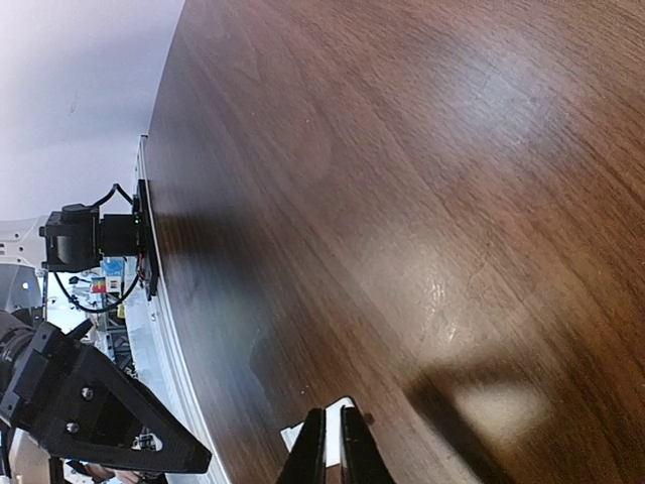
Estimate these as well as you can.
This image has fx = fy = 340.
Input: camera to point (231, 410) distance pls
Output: Approximately 21.8 centimetres.
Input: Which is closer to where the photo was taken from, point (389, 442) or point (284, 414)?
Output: Point (389, 442).
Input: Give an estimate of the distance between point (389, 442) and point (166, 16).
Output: Approximately 55.8 centimetres.
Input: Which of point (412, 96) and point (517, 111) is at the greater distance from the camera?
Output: Point (412, 96).
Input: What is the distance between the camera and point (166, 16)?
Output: Approximately 39.3 centimetres.
